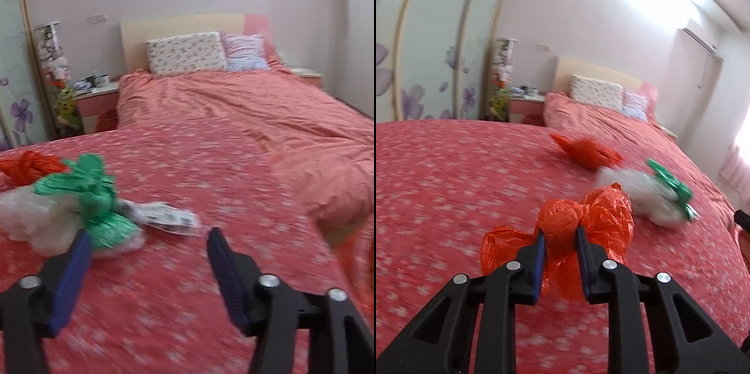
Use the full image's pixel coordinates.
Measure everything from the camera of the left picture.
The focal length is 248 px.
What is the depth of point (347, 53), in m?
1.948
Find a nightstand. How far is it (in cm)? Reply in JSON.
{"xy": [97, 102], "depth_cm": 201.7}
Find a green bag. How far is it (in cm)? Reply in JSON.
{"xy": [95, 193], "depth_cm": 22.4}
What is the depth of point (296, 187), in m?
0.616
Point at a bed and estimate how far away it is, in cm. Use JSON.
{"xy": [272, 120], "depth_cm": 105.4}
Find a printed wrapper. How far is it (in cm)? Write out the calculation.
Position in the image: (168, 219)
Endpoints: (120, 208), (200, 225)
Size in the image = √((200 - 120)² + (225 - 208)²) = 82 px
Physical size ≈ 8.3 cm
Distance = focal length × physical size / size in the image = 248 × 8.3 / 82 = 25.1 cm
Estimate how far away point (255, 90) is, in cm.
148.8
